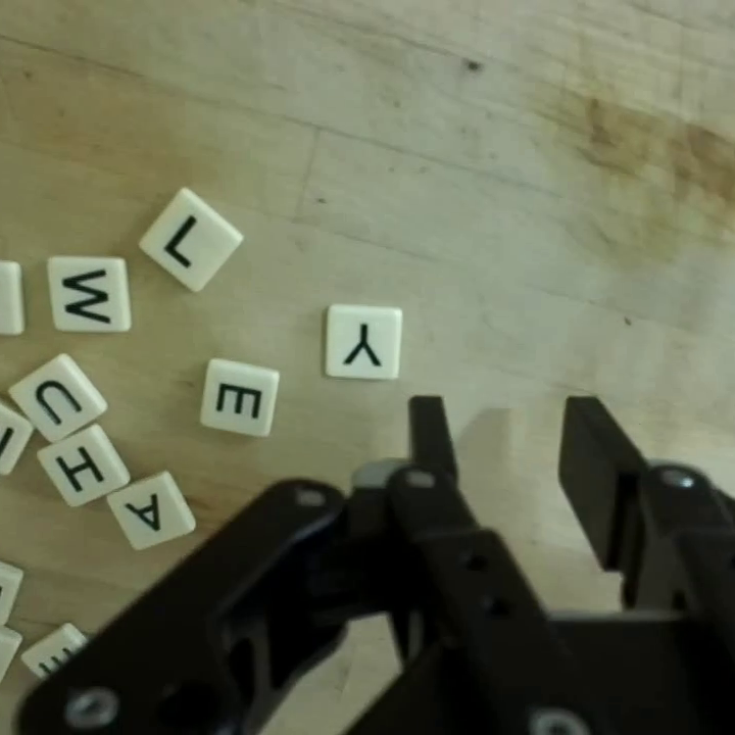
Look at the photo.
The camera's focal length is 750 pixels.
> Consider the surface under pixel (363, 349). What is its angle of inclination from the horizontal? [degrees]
5°.
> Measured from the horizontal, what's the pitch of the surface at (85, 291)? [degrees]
1°.
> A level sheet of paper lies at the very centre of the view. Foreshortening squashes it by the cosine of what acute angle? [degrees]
19°.
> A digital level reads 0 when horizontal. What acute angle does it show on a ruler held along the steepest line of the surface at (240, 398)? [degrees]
2°.
